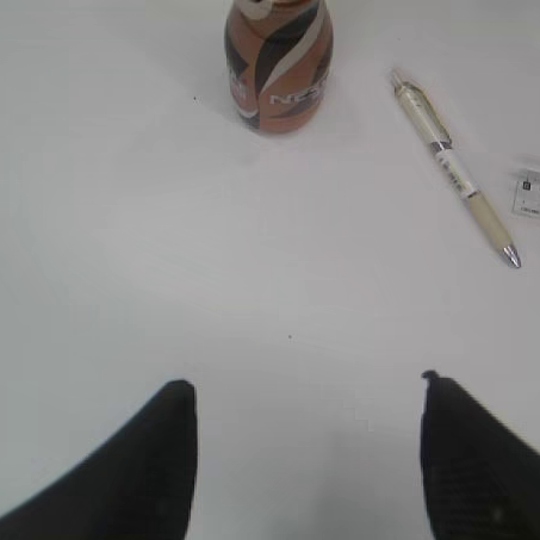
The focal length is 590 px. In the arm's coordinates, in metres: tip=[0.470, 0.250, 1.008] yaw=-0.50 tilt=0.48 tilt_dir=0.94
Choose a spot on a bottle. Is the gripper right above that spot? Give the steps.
Bottle: at (278, 38)
Where the gripper would land: (277, 362)
Gap right in the image ≈ -0.005 m
Gap up in the image ≈ 0.151 m
Image right, in the arm's axes = (cos(yaw), sin(yaw)) = (cos(-0.50), sin(-0.50)) = (0.878, -0.479)
Image up, in the arm's axes = (-sin(yaw), cos(yaw)) = (0.479, 0.878)
Move = gap right · image right + gap up · image up = -0.005 · (0.878, -0.479) + 0.151 · (0.479, 0.878) = (0.068, 0.135) m
Goal = tip + move = (0.470, 0.250) + (0.068, 0.135) = (0.538, 0.385) m
Length of the move = √(0.068² + 0.135²) = 0.151 m
Lined up (within 0.02 m)? 0.151 ≥ 0.02, so no
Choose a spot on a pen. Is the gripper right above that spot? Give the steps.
Pen: at (410, 94)
Where the gripper would land: (277, 362)
Gap right in the image ≈ 0.082 m
Gap up in the image ≈ 0.170 m
Image right, in the arm's axes = (cos(yaw), sin(yaw)) = (cos(-0.50), sin(-0.50)) = (0.878, -0.479)
Image up, in the arm's axes = (-sin(yaw), cos(yaw)) = (0.479, 0.878)
Move = gap right · image right + gap up · image up = 0.082 · (0.878, -0.479) + 0.170 · (0.479, 0.878) = (0.153, 0.110) m
Goal = tip + move = (0.470, 0.250) + (0.153, 0.110) = (0.623, 0.360) m
Length of the move = √(0.153² + 0.110²) = 0.188 m
Lined up (within 0.02 m)? 0.188 ≥ 0.02, so no
